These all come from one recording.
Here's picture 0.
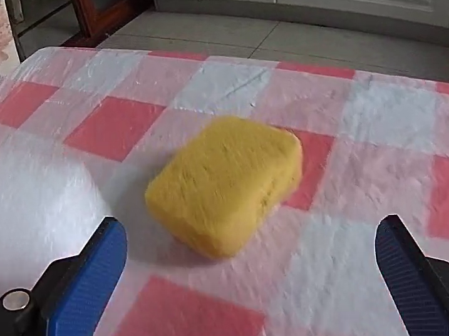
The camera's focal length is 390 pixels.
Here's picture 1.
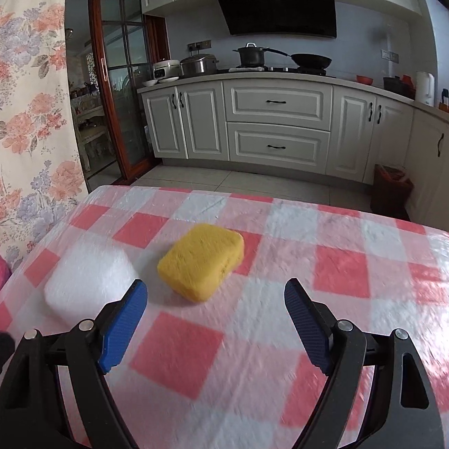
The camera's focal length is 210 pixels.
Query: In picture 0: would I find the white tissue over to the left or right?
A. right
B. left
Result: B
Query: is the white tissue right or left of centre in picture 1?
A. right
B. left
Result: B
